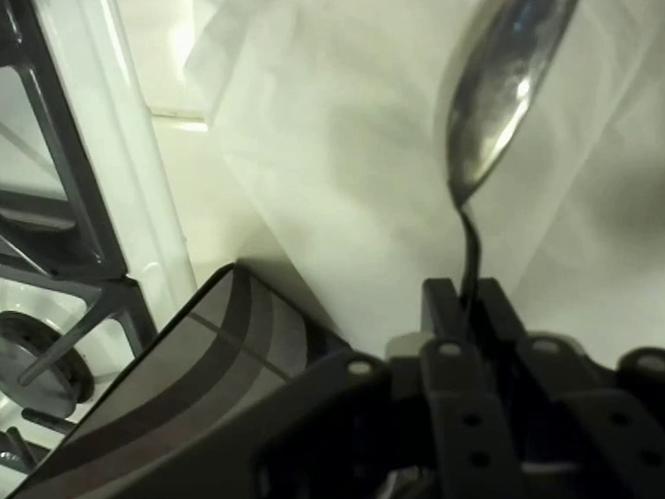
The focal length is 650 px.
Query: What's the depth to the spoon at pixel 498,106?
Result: 5.7 in.
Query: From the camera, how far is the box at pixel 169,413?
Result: About 8.6 in.
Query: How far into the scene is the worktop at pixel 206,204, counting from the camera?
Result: 10.3 in.
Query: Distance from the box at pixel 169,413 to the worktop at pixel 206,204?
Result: About 3.4 in, straight-line.
